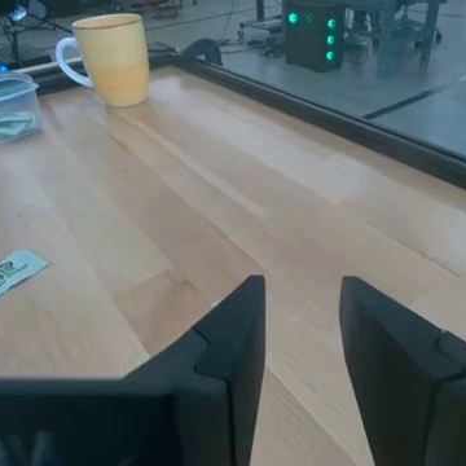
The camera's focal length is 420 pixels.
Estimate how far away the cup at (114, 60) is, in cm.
54.8
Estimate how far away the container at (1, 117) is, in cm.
51.0
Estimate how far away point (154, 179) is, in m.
0.41
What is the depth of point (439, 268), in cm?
28.9
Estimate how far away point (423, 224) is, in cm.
33.0
